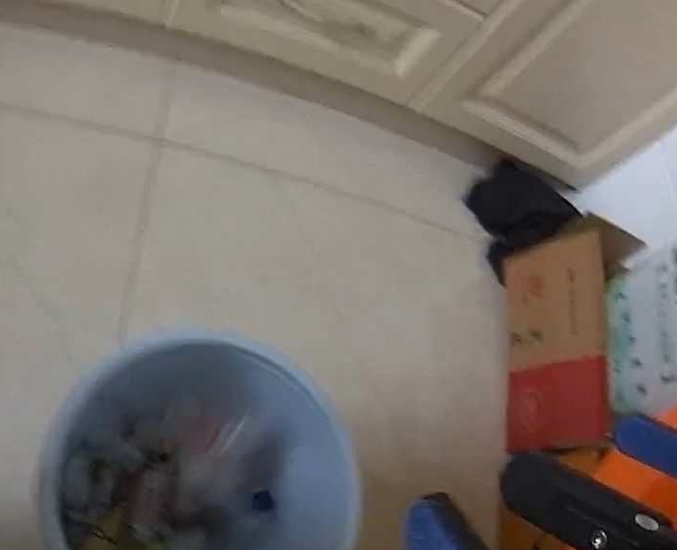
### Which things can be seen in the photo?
There is a light blue bin with rubbish in it, a tiled floor, cream cabinet doors, a black bag-like item, some boxes and part of a gripper.

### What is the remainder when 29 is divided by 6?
The remainder is 5.

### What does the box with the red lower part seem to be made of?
Cardboard

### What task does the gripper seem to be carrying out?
It seems to be dropping rubbish into a bin.

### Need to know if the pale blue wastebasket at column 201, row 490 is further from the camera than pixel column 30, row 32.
no

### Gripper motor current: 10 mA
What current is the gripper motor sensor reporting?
10 mA

